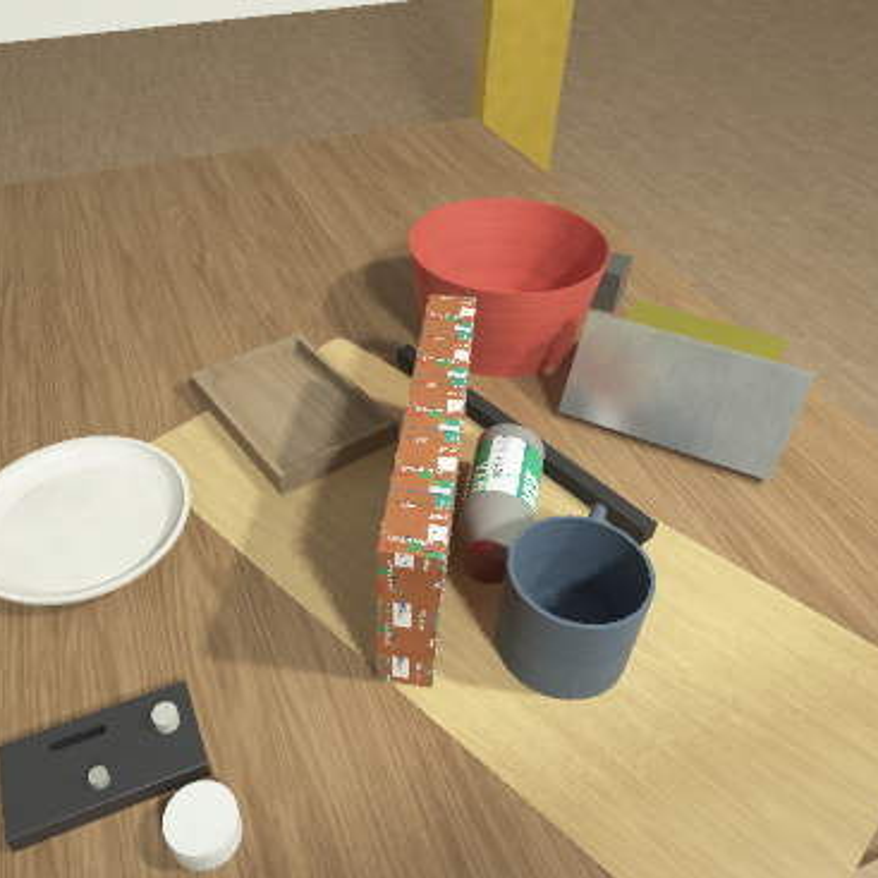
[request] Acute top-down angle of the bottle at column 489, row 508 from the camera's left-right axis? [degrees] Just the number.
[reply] 79
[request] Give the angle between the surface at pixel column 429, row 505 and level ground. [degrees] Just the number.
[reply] 0
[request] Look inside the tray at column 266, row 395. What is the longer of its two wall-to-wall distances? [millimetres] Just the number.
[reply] 146
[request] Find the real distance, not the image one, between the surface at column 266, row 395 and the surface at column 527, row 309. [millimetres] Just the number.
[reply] 237
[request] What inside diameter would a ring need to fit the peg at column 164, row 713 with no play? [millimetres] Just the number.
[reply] 14
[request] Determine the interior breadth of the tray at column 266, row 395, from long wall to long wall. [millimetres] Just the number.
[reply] 100
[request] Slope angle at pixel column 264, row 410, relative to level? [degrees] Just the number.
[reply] 0
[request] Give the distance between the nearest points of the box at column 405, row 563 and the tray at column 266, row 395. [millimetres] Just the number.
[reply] 18
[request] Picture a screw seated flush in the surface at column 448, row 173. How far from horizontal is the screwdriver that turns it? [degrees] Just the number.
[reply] 90
